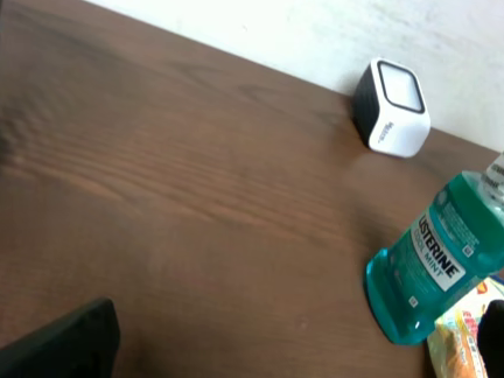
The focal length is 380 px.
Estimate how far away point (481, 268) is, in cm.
23.9
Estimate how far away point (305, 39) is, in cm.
57.0
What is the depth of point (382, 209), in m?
0.432
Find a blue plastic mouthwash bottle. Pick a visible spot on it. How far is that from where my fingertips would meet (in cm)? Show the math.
Where the fingertips would meet: pixel (293, 322), depth: about 9.5 cm
Blue plastic mouthwash bottle: pixel (466, 235), depth: about 24.2 cm
Forward = object depth - fingertip depth = 24.2 - 9.5 = 14.7 cm
Right of the fingertips: about 10.9 cm
Down from the fingertips: about -0.4 cm
Total distance = sqrt(forward^2 + right^2 + down^2) = sqrt(14.7^2 + 10.9^2 + (-0.4)^2) = 18.3 cm
